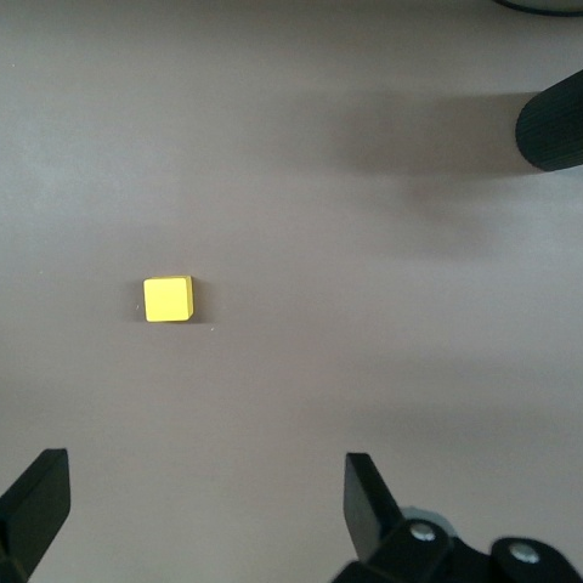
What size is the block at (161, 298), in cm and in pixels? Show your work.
Actual size ≈ 5.4 cm
Edge pixels: (145, 298), (192, 298)
Size in pixels = 192 − 145 = 47 px
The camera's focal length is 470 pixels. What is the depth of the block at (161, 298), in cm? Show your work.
Depth = focal length × actual size / size in pixels = 470 × 5.4 / 47 = 54.0 cm
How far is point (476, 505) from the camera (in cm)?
61.5
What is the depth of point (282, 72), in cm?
56.0
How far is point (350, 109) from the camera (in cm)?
56.3
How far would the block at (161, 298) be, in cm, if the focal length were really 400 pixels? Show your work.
Depth = focal length × actual size / size in pixels = 400 × 5.4 / 47 = 46.0 cm
